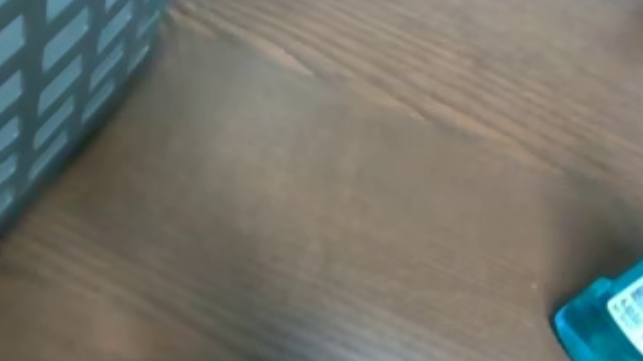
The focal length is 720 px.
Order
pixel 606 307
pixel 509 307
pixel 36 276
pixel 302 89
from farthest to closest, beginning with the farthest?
pixel 302 89
pixel 509 307
pixel 606 307
pixel 36 276

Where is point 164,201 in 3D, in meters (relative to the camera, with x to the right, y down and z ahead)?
(-0.076, 0.010, 0.338)

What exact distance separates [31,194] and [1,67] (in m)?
0.103

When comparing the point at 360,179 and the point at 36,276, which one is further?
the point at 360,179

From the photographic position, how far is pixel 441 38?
468 millimetres

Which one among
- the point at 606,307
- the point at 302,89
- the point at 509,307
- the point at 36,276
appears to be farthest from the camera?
the point at 302,89

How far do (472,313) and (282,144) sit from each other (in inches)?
5.08

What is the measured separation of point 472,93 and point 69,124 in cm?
24.5

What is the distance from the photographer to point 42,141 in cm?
29.2

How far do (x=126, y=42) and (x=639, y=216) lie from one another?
1.000 ft

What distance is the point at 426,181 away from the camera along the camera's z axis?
396 millimetres

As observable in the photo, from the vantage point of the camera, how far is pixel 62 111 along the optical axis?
296mm

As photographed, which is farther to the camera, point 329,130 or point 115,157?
point 329,130

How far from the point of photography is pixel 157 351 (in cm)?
29.5

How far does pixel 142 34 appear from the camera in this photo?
1.119ft

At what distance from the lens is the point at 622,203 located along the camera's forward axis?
0.433 metres

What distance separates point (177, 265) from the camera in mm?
321

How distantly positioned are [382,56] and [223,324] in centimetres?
20.6

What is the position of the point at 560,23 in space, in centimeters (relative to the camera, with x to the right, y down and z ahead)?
(16.2, -10.7, 51.5)

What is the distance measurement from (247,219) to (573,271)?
178mm

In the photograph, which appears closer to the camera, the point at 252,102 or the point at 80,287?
the point at 80,287

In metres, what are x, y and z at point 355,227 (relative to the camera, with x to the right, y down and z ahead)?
(0.016, 0.024, 0.363)

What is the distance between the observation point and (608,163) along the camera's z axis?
0.449 meters
